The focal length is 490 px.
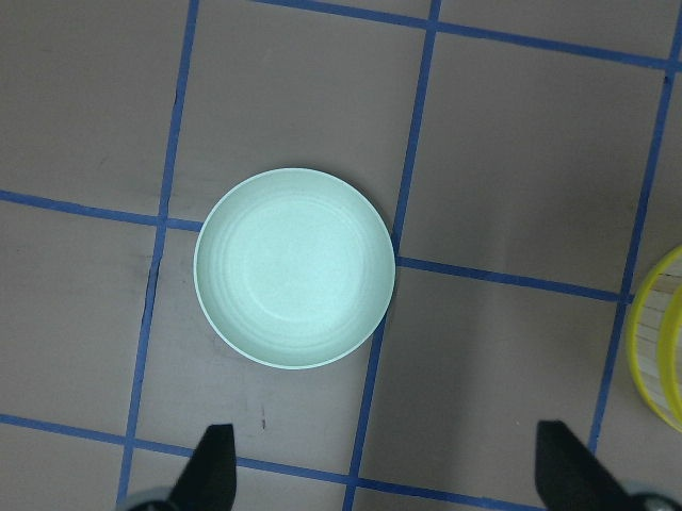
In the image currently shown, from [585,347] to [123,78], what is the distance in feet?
1.815

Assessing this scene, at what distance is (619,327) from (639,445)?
129mm

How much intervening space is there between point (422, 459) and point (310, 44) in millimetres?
448

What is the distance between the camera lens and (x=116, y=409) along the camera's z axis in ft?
1.722

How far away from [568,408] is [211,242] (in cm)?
40.8

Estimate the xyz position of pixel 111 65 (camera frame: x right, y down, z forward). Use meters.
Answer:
(-0.240, -0.194, 0.505)

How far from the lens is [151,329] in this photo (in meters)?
0.519

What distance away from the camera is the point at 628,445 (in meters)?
0.517

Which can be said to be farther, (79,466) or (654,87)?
(79,466)

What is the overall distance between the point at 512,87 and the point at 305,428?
413 millimetres

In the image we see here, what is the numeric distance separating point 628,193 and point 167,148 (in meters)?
0.475

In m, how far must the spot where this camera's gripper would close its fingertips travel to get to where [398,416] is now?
0.380

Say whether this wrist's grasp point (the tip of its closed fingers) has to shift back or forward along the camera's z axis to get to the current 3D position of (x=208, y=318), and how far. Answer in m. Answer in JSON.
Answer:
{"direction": "forward", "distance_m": 0.328}

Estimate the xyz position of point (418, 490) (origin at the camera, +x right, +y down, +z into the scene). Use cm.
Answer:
(7.7, 25.1, 52.4)

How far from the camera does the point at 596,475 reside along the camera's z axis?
116 millimetres

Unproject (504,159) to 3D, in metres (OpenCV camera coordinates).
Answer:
(0.162, -0.098, 0.503)

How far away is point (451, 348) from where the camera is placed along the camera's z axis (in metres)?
0.515

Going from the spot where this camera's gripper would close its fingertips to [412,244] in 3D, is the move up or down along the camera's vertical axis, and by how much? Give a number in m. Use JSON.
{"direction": "up", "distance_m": 0.069}

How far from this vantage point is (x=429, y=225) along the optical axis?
508mm

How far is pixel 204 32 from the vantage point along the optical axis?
50.1 centimetres

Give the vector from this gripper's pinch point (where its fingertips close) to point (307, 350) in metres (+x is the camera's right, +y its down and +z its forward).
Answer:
(-0.051, 0.040, 0.343)

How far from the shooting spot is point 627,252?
50.6 centimetres

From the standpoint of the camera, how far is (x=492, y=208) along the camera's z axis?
19.94 inches
